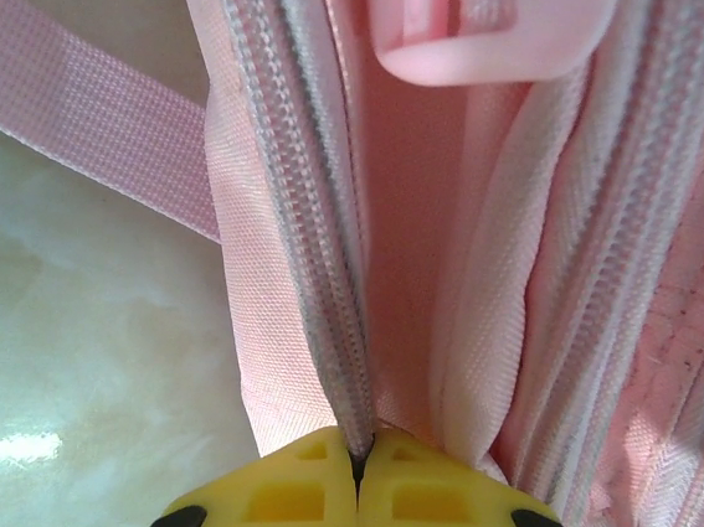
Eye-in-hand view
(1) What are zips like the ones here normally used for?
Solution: They are normally used to open and close an item such as a bag or one of its pockets.
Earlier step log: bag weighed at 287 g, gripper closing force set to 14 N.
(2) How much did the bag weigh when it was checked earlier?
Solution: The bag weighed 287 g.
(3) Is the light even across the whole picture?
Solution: No, some parts are brightly lit while others are in shadow, and there is a bright glare at the lower left.
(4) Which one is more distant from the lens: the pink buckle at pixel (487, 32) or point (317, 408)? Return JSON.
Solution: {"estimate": "point (317, 408)"}
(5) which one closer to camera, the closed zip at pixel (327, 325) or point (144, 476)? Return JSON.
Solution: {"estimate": "closed zip at pixel (327, 325)"}
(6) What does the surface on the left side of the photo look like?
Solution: It is a smooth, shiny, pale surface with a faint marbled pattern.
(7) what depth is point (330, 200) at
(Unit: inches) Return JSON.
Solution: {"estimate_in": 2.7}
